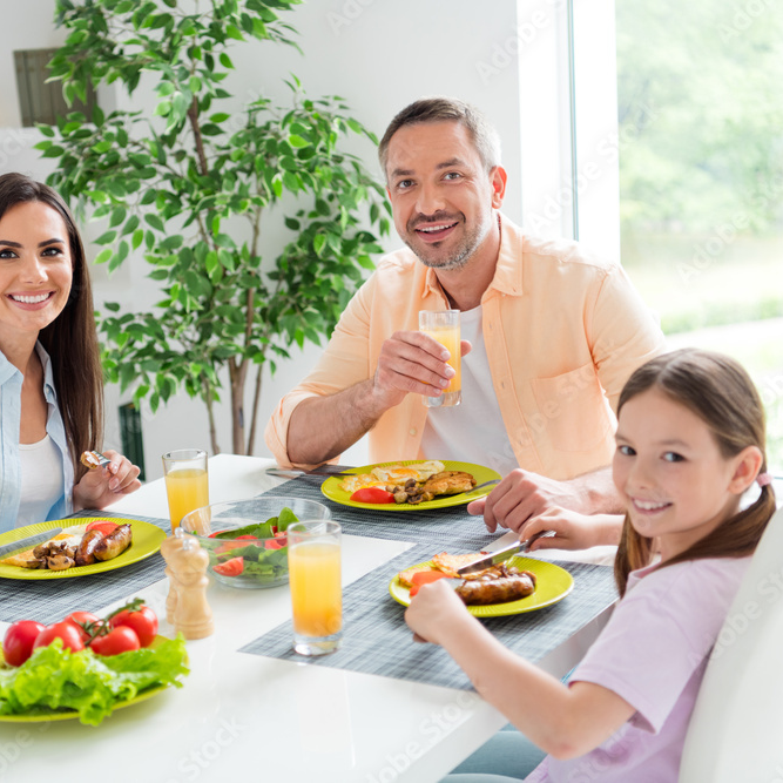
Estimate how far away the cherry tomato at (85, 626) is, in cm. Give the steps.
Edge pixels: (73, 611), (95, 637)
True span parallel to the image plane ~ 3.9 cm
Apparent span = sqrt((95 - 73)**2 + (637 - 611)**2) = 34 px
Focal length ~ 1120 px
Distance from the camera = focal length * true span / apparent span = 1120 * 3.9 / 34 = 128.5 cm
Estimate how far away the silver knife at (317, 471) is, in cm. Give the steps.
Edge pixels: (266, 474), (353, 467)
True span parallel to the image plane ~ 16.7 cm
Apparent span = sqrt((353 - 266)**2 + (474 - 467)**2) = 87 px
Distance from the camera = focal length * true span / apparent span = 1120 * 16.7 / 87 = 215.0 cm
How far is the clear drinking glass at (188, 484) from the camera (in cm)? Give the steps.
Edge pixels: (166, 453), (175, 528)
True span parallel to the image plane ~ 12.2 cm
Apparent span = sqrt((175 - 166)**2 + (528 - 453)**2) = 76 px
Distance from the camera = focal length * true span / apparent span = 1120 * 12.2 / 76 = 179.8 cm
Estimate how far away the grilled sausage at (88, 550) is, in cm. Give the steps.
Edge pixels: (96, 529), (82, 565)
True span parallel to the image plane ~ 5.6 cm
Apparent span = sqrt((96 - 82)**2 + (565 - 529)**2) = 39 px
Distance from the camera = focal length * true span / apparent span = 1120 * 5.6 / 39 = 160.8 cm
